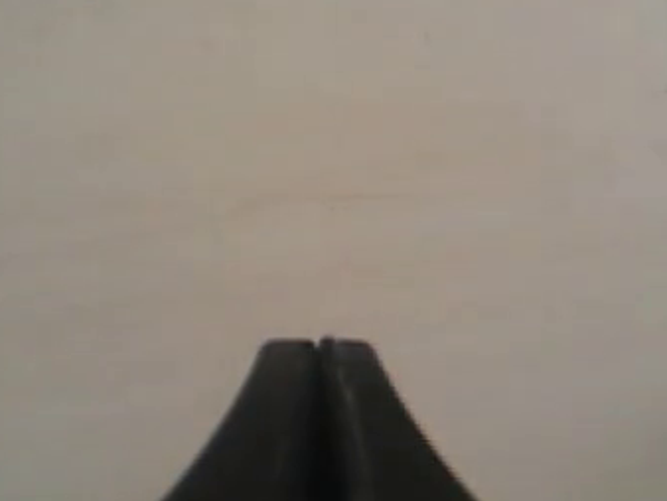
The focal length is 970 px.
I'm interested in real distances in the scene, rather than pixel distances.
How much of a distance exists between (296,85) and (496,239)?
85 millimetres

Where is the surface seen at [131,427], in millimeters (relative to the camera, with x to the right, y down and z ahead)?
(-63, 55, 311)

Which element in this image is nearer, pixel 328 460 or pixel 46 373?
pixel 328 460

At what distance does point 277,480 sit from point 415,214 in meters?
0.239

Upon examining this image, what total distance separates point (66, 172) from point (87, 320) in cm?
4.6

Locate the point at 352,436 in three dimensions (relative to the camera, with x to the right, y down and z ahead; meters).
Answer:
(0.002, 0.017, 0.093)

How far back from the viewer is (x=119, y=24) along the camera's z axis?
11.58 inches

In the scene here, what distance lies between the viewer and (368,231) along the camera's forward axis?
31.8 centimetres

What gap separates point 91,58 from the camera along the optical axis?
294 mm

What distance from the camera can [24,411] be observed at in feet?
0.997

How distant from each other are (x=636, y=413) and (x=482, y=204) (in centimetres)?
9.1

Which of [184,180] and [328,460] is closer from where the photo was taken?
[328,460]

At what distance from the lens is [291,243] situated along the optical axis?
31.3cm

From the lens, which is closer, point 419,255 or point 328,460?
point 328,460

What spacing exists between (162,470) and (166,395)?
0.023m

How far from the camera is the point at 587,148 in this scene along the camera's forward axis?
1.084 ft

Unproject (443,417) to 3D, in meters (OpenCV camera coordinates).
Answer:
(0.036, 0.055, 0.331)

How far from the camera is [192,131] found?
303 millimetres

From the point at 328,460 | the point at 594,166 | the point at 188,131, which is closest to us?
the point at 328,460

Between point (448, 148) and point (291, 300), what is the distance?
0.237ft

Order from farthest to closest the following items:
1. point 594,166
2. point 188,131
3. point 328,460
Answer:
point 594,166 → point 188,131 → point 328,460

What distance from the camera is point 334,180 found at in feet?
1.029

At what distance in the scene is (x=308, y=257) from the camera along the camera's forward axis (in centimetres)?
31.5
